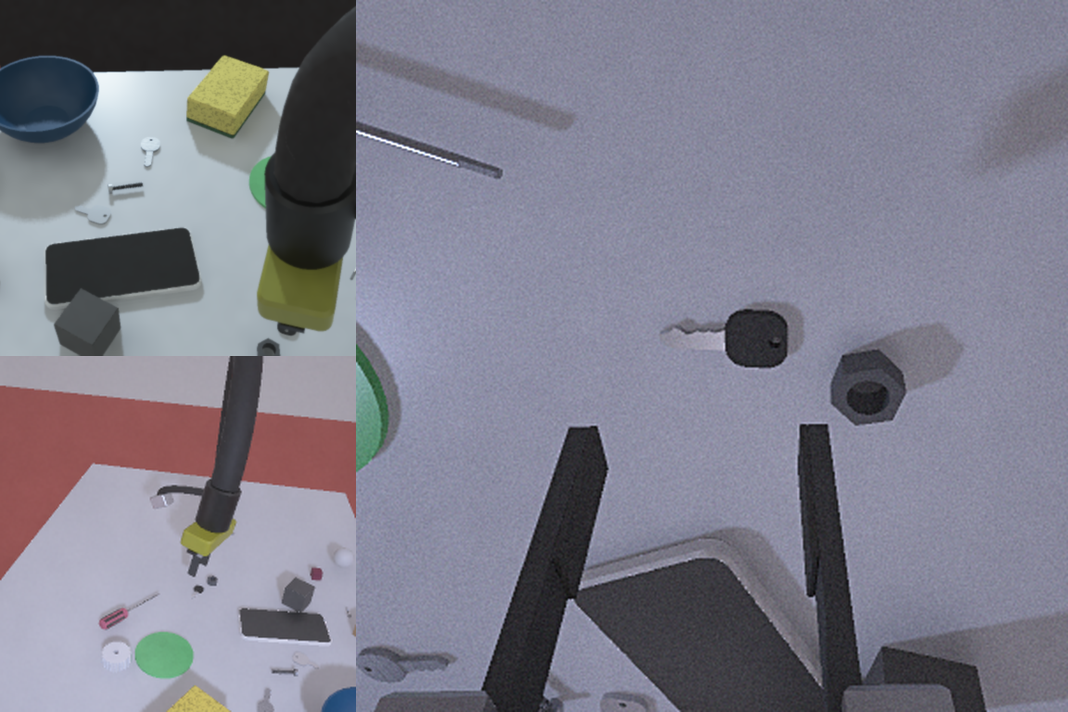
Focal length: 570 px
lateral delta fingertips to the key at 738,338
Tell me briefly.
I'd say 7 mm to the right.
If we only count the gripper's forward direction, how far is the key at 738,338 from the fingertips? Tell me briefly.
Approximately 47 mm.
